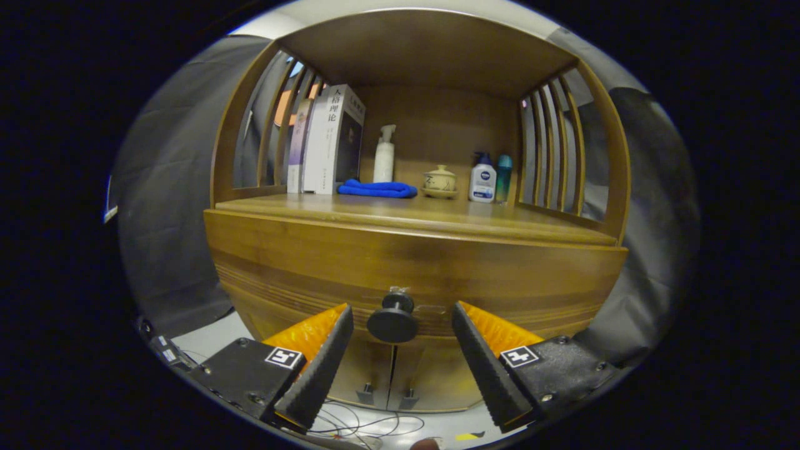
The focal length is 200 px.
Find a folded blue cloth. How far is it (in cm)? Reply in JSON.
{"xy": [377, 189], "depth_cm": 35.8}
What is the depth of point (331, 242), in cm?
16.1
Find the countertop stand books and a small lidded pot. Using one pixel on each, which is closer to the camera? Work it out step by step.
Countertop stand books: pixel (328, 141), depth ≈ 32.2 cm
Small lidded pot: pixel (439, 180), depth ≈ 40.9 cm
Comparison: 32.2 < 40.9
Answer: countertop stand books
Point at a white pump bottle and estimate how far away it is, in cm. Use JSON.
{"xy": [384, 155], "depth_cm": 43.4}
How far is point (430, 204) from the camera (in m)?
0.294
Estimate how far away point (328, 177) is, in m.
0.341
